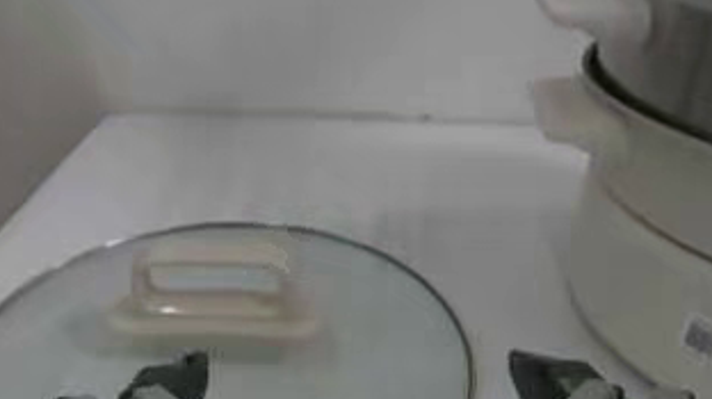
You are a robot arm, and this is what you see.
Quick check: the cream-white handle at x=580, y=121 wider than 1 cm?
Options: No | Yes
Yes
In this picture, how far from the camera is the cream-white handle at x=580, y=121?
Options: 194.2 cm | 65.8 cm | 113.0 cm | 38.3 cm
38.3 cm
